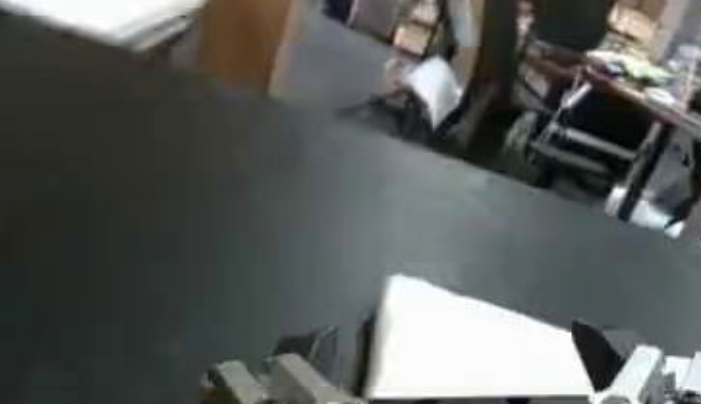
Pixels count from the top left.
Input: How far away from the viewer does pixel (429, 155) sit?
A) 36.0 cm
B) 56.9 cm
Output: B
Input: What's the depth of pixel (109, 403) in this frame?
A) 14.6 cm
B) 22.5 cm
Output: B
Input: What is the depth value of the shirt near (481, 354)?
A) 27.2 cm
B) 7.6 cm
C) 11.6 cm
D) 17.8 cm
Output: A
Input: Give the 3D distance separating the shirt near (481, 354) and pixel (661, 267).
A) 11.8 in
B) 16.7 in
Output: A
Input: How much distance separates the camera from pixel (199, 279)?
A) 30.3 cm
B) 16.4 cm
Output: A
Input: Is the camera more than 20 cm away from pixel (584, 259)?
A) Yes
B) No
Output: A
